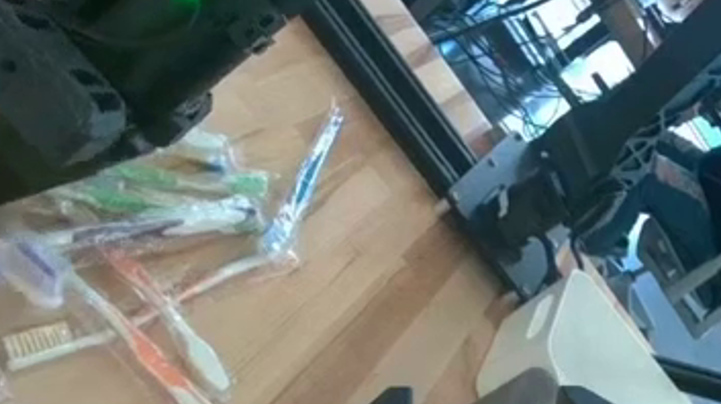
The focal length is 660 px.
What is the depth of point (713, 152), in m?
2.11
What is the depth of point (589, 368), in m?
0.61
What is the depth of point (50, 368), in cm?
30.8
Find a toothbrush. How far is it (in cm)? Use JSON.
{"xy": [201, 358], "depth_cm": 36.4}
